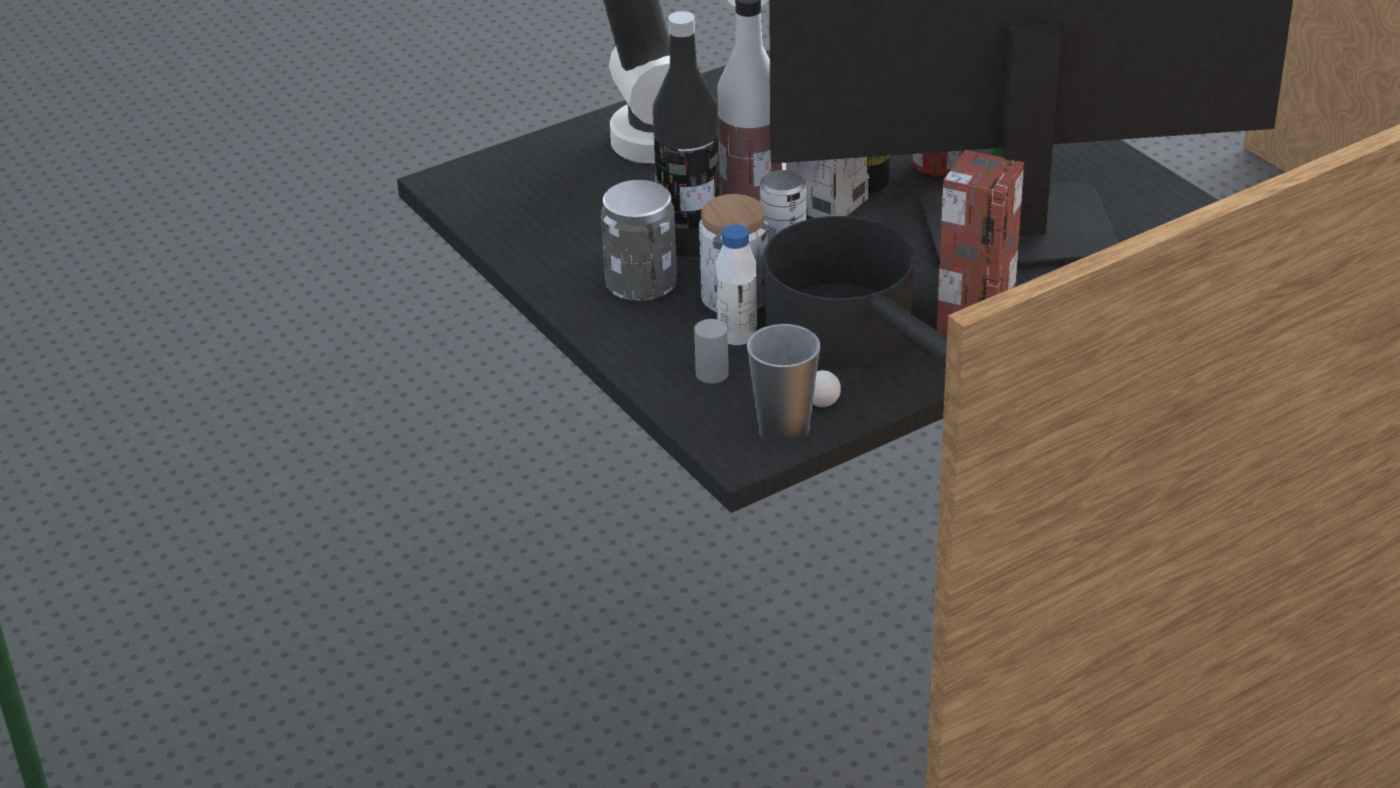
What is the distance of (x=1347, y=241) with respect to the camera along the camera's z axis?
2.089 metres

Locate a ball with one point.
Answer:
(826, 389)

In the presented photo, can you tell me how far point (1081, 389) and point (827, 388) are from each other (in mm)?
510

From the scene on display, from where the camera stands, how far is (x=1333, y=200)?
204.4 cm

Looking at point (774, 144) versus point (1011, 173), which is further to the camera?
point (774, 144)

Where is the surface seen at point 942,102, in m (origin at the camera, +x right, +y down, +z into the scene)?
(0.282, -0.339, 2.623)

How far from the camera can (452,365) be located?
12.223 feet

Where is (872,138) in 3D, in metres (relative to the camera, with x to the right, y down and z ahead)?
(0.202, -0.300, 2.644)

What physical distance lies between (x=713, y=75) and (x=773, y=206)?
52.9 cm

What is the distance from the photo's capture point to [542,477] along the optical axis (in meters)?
3.486

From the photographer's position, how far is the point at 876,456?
3.504 meters

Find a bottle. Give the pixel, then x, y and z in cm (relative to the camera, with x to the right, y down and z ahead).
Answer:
[736,285], at (4.1, -12.1, 251.9)

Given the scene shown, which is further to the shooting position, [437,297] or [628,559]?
[437,297]

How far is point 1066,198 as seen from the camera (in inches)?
109.33

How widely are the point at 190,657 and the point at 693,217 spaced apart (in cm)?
105.0

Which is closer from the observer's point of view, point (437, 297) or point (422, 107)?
point (437, 297)

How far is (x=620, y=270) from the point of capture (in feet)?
8.584

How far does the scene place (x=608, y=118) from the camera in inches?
117.43

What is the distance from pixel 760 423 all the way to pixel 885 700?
2.593 ft
